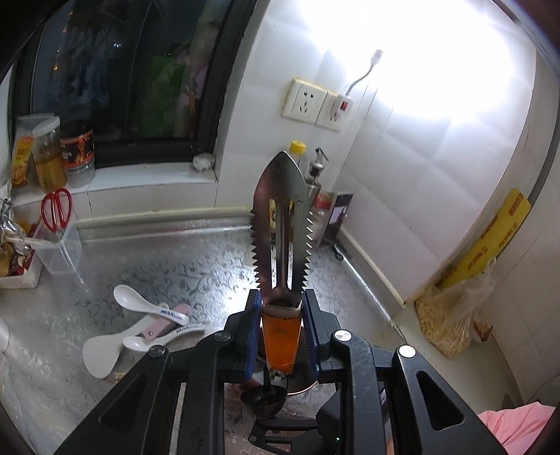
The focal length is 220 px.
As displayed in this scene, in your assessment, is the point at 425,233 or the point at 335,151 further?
the point at 335,151

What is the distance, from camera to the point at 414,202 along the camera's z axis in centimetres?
40.4

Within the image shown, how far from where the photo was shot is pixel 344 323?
42.4 centimetres

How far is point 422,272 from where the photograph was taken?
40.0cm

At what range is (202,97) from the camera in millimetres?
392

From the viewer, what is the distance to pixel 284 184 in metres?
0.087

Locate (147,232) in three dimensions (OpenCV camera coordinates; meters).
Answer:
(-0.299, -0.017, 0.428)

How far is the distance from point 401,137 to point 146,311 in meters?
0.628

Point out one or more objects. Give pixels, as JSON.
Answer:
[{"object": "rice paddle", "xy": [101, 354]}, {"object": "serrated steel slotted blade", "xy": [280, 224]}]

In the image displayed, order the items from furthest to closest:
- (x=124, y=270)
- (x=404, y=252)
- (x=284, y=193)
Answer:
1. (x=404, y=252)
2. (x=124, y=270)
3. (x=284, y=193)

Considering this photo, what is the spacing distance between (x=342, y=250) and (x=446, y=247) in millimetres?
302

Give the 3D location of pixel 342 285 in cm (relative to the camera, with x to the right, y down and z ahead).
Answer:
(15.5, 11.0, 50.7)

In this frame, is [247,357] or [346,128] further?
[346,128]

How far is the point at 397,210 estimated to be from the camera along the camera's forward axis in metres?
0.445

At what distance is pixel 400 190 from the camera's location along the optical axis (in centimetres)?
43.0

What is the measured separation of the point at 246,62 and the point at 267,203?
373 mm

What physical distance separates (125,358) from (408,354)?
366 millimetres

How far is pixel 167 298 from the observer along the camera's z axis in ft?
1.136
